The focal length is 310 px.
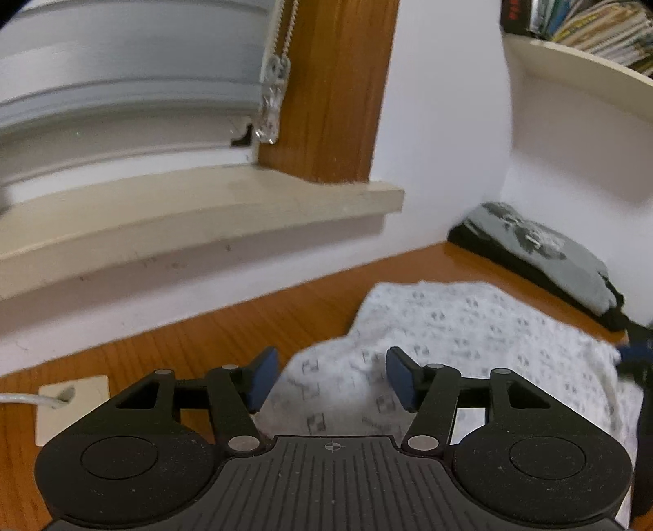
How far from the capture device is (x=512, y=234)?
0.525 m

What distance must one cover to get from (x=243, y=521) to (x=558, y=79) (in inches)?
35.09

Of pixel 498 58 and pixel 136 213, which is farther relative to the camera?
pixel 498 58

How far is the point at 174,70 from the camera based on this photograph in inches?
7.80

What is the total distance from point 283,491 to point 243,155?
34.5 centimetres

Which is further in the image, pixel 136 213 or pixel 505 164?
pixel 505 164

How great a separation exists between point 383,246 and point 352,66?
0.816ft

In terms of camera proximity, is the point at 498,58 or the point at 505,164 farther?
the point at 505,164

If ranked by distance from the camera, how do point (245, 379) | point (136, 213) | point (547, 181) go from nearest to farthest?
point (245, 379)
point (136, 213)
point (547, 181)

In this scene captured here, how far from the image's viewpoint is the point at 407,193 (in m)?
0.412

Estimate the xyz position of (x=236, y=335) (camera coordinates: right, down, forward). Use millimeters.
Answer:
(-83, 50, 248)

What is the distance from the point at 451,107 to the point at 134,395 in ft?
1.648

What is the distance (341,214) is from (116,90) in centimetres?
24.1

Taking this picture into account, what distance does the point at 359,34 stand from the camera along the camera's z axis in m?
0.220

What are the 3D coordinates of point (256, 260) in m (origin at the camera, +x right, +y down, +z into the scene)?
(-0.074, -0.015, 0.286)

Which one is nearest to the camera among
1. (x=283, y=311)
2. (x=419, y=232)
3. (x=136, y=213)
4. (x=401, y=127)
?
(x=136, y=213)

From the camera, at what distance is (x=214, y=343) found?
23.4cm

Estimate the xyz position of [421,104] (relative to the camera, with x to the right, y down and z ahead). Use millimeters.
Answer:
(116, -228, 346)

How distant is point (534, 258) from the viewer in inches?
18.56

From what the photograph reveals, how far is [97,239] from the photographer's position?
0.457 ft

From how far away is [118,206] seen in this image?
0.558 feet

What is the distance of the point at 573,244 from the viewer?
0.561m

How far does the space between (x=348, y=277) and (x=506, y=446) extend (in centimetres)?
32.0
